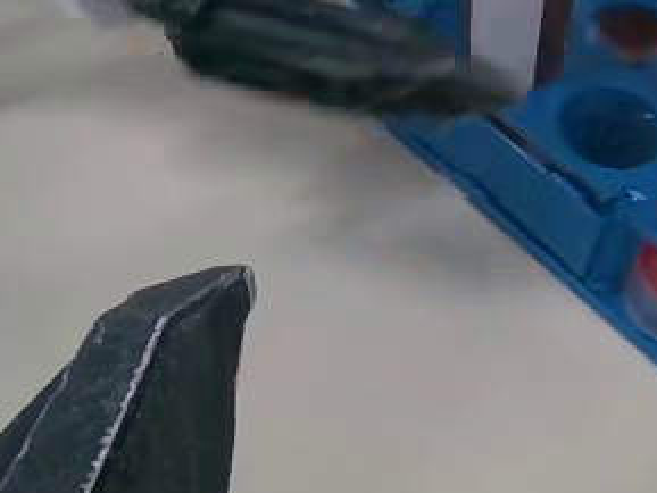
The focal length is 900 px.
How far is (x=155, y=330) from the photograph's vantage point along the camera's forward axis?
7.9cm

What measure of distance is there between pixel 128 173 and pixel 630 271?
5.72 inches

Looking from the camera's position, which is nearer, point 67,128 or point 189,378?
point 189,378

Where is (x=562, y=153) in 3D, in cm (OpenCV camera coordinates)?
(6.0, -2.4, 22.2)

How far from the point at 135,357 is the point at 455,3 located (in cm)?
21.7

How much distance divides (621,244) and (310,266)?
8.5 centimetres

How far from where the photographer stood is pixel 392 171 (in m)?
0.27

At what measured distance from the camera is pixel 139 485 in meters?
0.07

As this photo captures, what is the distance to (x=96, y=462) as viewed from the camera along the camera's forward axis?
0.07 metres

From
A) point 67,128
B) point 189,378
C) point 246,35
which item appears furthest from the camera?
point 67,128

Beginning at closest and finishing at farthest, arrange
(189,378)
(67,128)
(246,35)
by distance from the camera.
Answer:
(189,378), (246,35), (67,128)

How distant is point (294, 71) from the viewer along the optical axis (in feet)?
0.66

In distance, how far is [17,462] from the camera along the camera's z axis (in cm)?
6.7

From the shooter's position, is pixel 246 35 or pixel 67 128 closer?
pixel 246 35

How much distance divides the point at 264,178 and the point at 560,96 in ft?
0.30

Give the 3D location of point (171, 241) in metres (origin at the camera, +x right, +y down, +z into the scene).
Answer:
(-0.043, -0.002, 0.256)

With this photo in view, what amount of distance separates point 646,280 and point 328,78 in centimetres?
9.7

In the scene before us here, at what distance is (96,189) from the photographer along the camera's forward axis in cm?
26.6

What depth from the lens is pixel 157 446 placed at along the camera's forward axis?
0.241ft

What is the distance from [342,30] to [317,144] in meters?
0.08

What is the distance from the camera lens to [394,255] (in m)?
0.26

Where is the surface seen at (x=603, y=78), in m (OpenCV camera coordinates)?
(0.074, -0.045, 0.231)

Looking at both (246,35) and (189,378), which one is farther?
(246,35)
